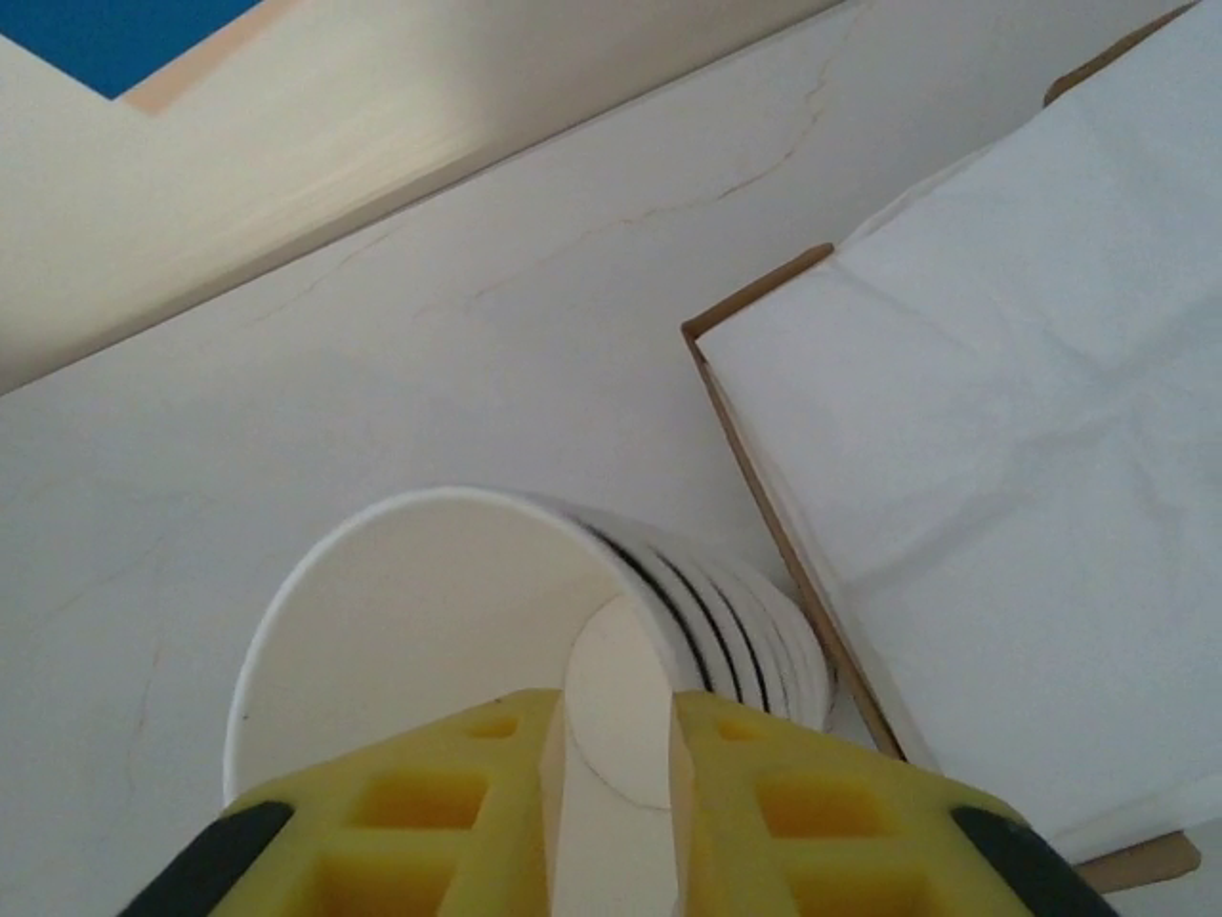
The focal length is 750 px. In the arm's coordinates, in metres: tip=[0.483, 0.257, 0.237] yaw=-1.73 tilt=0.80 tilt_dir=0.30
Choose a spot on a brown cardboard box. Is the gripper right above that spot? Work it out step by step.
Brown cardboard box: at (991, 459)
Where the gripper would land: (830, 673)
Gap right in the picture ≈ 0.054 m
Gap up in the picture ≈ 0.066 m
Picture right, in the arm's axes = (cos(yaw), sin(yaw)) = (cos(-1.73), sin(-1.73)) = (-0.159, -0.987)
Picture up, in the arm's axes = (-sin(yaw), cos(yaw)) = (0.987, -0.159)
Move = gap right * picture right + gap up * picture up = 0.054 * (-0.159, -0.987) + 0.066 * (0.987, -0.159) = (0.057, -0.064) m
Goal = tip + move = (0.483, 0.257) + (0.057, -0.064) = (0.540, 0.193) m
Distance to move = sqrt(0.057^2 + (-0.064)^2) = 0.086 m
Lined up (within 0.02 m)? 0.086 >= 0.02, so no
